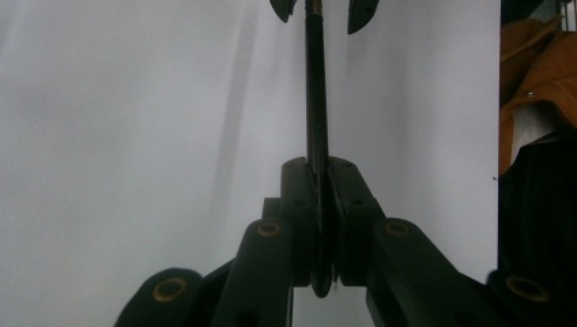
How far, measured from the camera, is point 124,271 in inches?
5.37

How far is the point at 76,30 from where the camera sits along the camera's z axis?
0.160 metres

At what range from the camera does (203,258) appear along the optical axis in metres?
0.142

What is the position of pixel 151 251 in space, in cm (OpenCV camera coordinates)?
(-6.5, 4.2, 14.0)

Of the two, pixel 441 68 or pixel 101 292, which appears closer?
pixel 101 292

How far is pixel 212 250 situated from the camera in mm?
143

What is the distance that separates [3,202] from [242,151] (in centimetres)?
11.3

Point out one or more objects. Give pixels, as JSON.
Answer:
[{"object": "pen", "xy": [315, 87]}]

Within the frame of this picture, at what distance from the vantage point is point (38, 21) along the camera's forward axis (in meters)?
0.158

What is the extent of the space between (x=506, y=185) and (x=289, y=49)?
0.209m

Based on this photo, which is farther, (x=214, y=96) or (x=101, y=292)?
(x=214, y=96)

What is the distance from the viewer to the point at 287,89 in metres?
0.167

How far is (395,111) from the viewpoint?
17.2 cm

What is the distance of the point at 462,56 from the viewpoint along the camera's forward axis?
0.611ft

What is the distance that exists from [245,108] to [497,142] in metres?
0.150

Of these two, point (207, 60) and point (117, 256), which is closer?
point (117, 256)

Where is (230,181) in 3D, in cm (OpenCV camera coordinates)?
(-3.0, 0.9, 15.2)

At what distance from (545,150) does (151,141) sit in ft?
0.947
